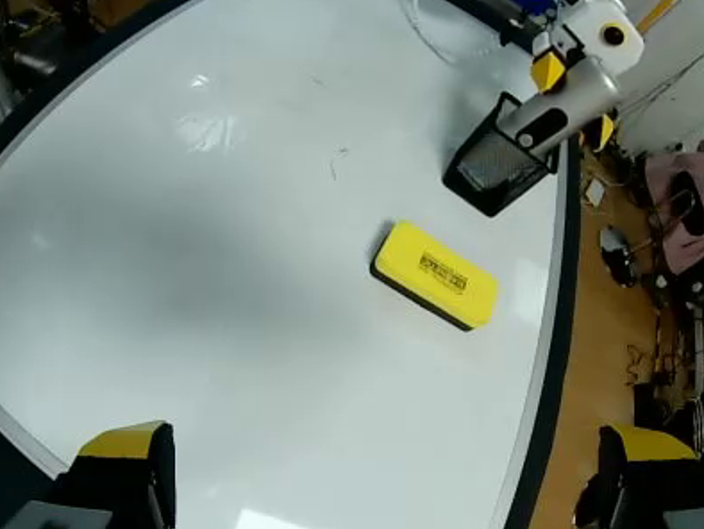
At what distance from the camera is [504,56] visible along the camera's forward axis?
56.6 centimetres

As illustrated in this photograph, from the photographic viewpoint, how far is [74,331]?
22.4 cm

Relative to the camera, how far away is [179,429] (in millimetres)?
224

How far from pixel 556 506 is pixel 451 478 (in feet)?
4.218

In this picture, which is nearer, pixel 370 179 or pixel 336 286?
pixel 336 286

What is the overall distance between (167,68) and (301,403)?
1.197 ft

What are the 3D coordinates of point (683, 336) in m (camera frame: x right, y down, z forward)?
(2.027, 0.450, 1.621)

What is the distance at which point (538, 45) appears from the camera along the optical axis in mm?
270

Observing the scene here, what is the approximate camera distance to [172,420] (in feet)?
0.739

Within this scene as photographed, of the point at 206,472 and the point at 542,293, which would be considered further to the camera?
the point at 542,293

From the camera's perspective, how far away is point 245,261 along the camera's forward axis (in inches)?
11.33

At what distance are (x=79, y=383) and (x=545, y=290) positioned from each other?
44.4 cm

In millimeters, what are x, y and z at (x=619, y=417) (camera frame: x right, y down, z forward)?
(1207, 708, 1301)

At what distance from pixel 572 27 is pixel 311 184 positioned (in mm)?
310

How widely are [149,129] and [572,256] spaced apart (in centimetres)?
49.0

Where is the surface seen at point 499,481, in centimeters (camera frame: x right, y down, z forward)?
(12.5, 19.2, 27.3)

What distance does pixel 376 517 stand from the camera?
0.773 ft

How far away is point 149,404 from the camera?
0.224 metres

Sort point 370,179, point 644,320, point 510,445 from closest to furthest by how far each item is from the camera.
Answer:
point 510,445 → point 370,179 → point 644,320

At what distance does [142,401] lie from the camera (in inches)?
8.79

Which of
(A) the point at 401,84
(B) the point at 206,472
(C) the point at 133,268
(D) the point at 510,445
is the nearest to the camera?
(B) the point at 206,472

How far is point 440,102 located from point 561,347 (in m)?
0.330

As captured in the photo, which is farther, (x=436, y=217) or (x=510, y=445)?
(x=436, y=217)
